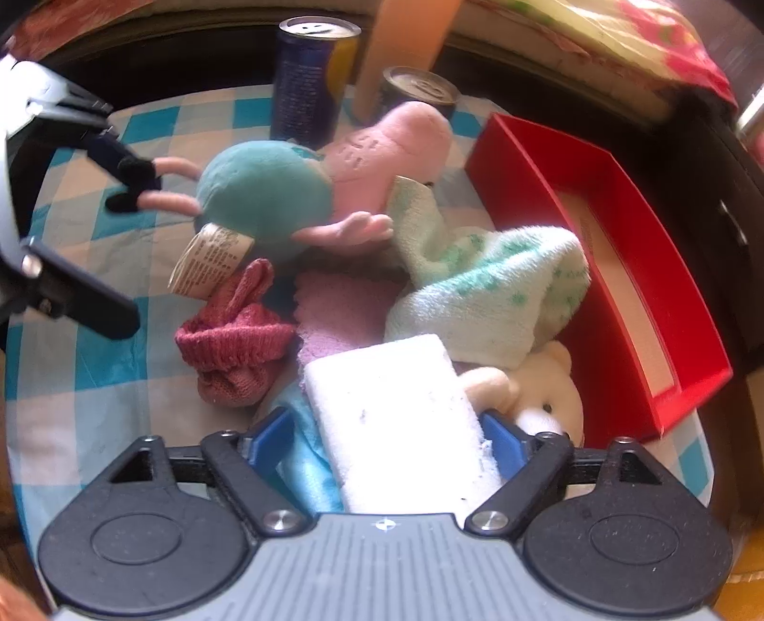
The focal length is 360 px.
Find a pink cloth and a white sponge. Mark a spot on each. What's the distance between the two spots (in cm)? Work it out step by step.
Pink cloth: at (343, 309), depth ≈ 19.0 cm
White sponge: at (401, 421), depth ≈ 12.1 cm
Gap in the image plane ≈ 5.1 cm
Depth gap = 19.0 - 12.1 = 6.9 cm
Distance = √(gap in the image plane² + depth gap²) = √(5.1² + 6.9²) = 8.6 cm
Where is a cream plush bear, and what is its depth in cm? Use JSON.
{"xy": [544, 386], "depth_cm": 16.0}
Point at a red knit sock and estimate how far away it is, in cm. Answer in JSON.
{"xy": [234, 344], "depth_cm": 14.2}
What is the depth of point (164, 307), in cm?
18.5
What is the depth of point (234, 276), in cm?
15.9
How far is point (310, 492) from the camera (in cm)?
12.7
